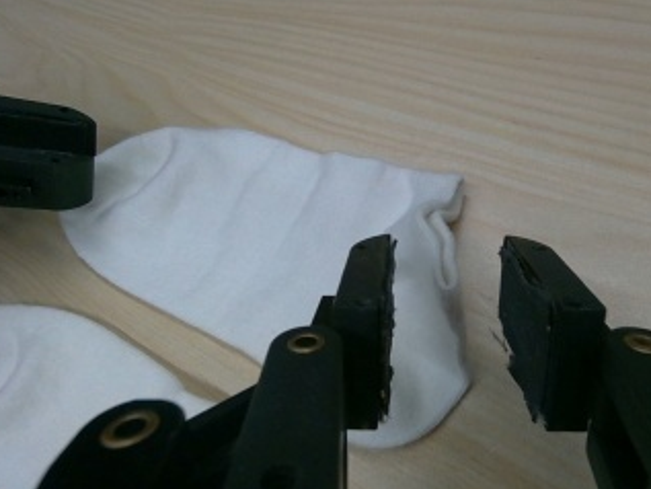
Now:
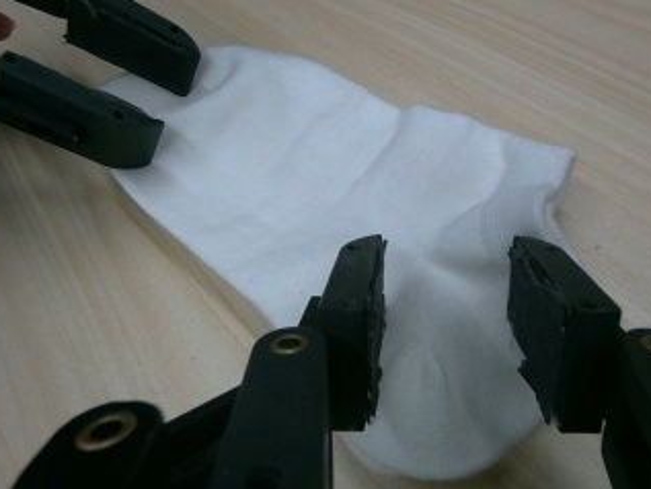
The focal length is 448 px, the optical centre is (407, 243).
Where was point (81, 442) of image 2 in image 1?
on the gripper
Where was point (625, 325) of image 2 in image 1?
on the gripper
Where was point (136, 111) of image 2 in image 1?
moved
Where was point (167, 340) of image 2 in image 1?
out of view
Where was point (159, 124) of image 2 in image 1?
moved
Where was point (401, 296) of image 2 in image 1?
out of view
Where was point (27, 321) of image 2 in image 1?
out of view
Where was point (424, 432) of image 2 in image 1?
out of view
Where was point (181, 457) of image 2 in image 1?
on the gripper
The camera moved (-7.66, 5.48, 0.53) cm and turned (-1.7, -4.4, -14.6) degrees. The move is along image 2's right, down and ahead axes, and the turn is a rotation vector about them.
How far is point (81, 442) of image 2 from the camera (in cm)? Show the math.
In image 1: it moves with the camera, so can't triangulate
Depth by eye ≈ 5.2 cm
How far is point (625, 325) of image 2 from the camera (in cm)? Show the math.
In image 1: it moves with the camera, so can't triangulate
Depth by eye ≈ 11.4 cm
